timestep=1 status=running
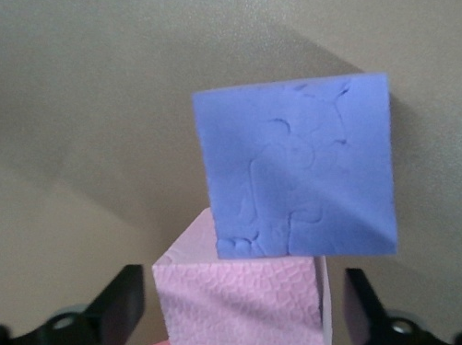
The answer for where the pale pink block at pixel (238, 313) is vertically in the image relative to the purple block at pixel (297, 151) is down.
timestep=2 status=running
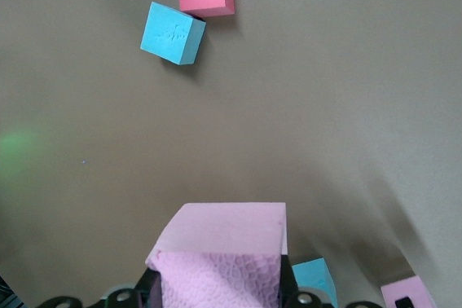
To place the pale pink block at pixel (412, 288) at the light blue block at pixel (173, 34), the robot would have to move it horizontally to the left in the image.
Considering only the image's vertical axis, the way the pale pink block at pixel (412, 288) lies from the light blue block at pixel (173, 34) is down.
